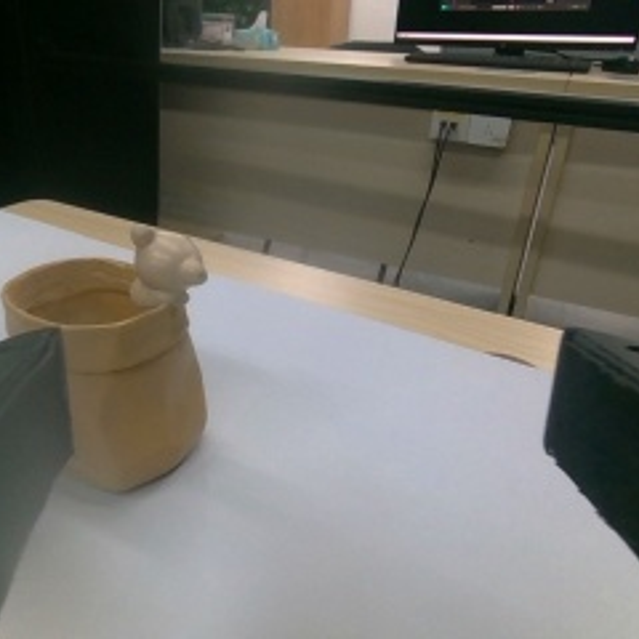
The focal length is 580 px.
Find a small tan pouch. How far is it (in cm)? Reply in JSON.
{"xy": [137, 387], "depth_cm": 22.7}
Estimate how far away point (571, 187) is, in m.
1.254
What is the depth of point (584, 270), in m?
1.305
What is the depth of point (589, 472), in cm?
8.5
